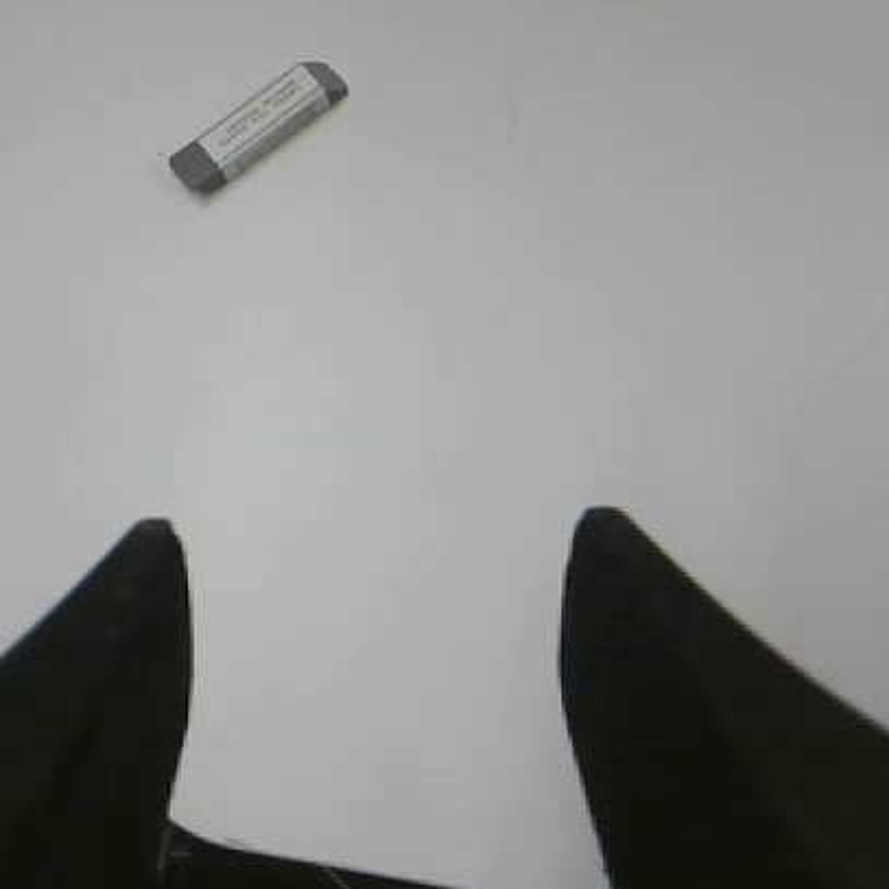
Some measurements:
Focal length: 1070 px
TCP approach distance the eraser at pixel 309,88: 10.3 in.
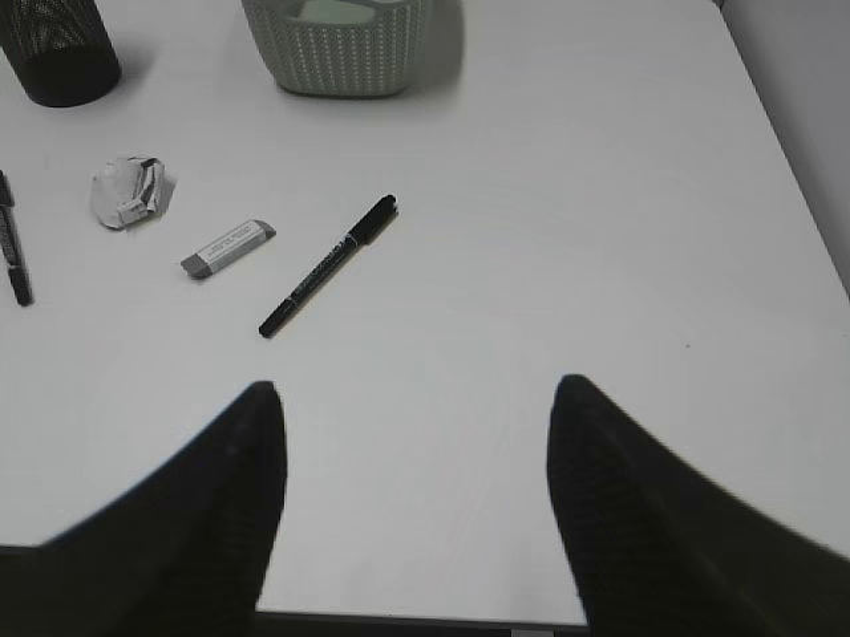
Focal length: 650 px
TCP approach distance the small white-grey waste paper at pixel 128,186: 13.7 in.
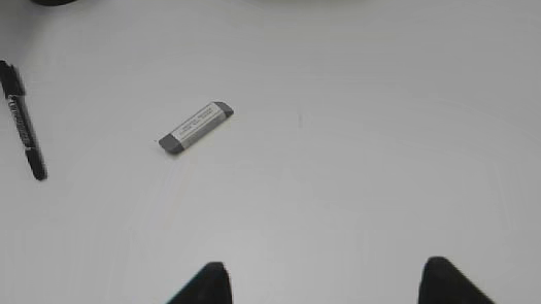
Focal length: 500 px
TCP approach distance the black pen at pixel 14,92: 13.7 in.
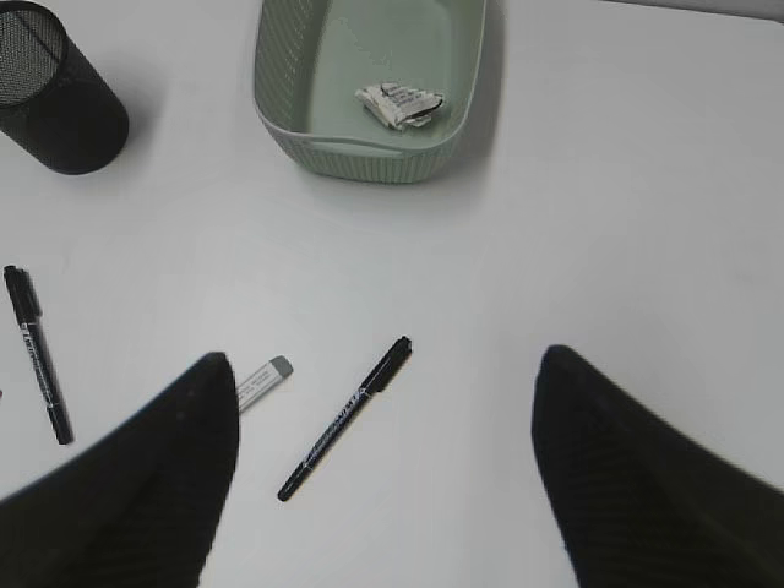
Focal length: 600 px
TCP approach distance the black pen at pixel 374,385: 10.0 in.
